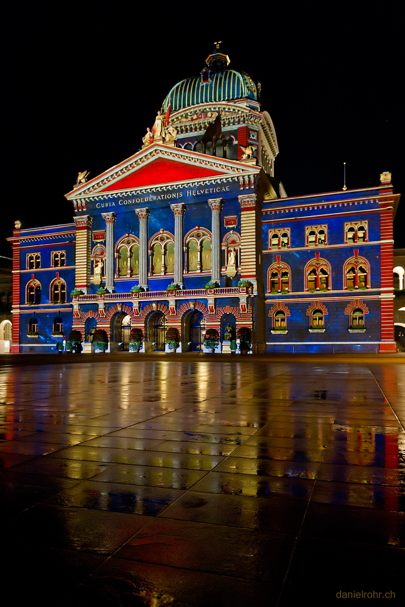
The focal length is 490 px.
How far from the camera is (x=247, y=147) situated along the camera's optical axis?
4681 cm

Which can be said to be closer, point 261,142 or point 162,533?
point 162,533

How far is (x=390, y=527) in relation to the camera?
11.1ft

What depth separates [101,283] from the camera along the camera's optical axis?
49656 mm

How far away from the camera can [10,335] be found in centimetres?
6419

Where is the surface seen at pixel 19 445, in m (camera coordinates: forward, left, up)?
(5.87, 2.21, -1.71)

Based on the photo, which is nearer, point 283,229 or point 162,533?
point 162,533

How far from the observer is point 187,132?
5459 cm

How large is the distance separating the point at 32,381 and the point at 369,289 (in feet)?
115

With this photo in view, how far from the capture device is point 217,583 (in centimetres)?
269

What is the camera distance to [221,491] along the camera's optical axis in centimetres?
419

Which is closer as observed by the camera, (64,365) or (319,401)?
(319,401)

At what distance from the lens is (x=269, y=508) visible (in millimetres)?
3760

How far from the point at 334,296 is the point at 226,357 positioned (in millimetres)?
13738

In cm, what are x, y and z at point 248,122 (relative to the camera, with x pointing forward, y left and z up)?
(5278, -493, 1956)

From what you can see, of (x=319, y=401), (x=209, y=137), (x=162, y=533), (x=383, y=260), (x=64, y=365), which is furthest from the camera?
(x=209, y=137)

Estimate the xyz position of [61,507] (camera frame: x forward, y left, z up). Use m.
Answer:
(3.75, 1.09, -1.57)

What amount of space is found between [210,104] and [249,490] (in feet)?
179

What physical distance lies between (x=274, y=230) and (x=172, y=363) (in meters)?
23.8

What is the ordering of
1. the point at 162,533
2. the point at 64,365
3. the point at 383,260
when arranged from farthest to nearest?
1. the point at 383,260
2. the point at 64,365
3. the point at 162,533

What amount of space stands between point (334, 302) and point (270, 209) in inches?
417

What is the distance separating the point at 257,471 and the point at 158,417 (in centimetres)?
334

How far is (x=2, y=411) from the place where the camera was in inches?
332
